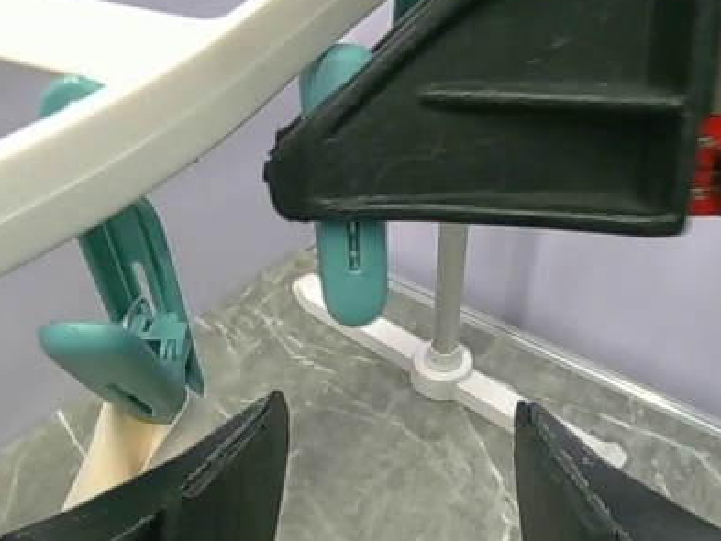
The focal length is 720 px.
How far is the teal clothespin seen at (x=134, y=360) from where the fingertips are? 5.3 centimetres.
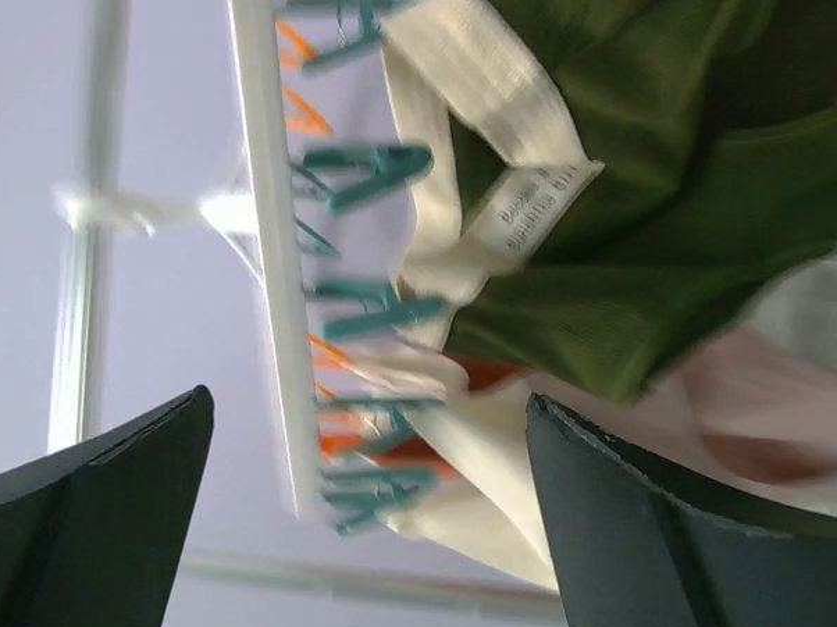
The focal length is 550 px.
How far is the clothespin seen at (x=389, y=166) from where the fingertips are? 13.3 centimetres.
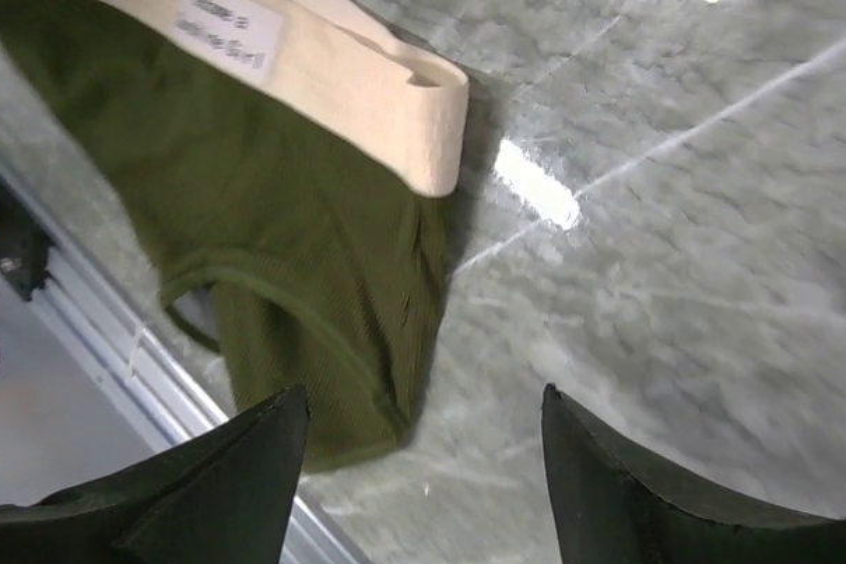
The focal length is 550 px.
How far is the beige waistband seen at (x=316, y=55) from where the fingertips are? 15.1 centimetres.
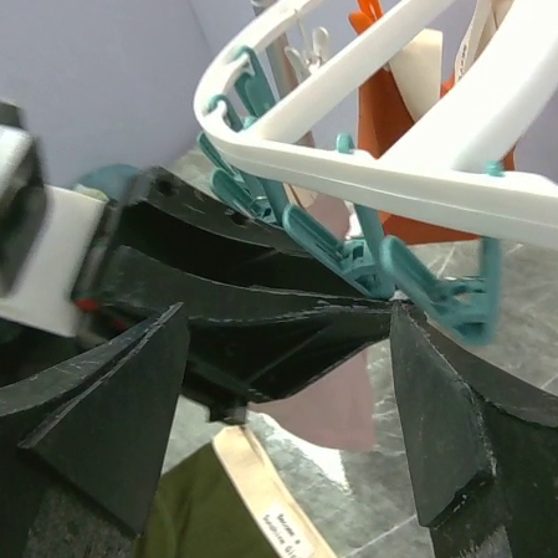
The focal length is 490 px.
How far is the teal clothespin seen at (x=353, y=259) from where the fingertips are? 5.5 centimetres.
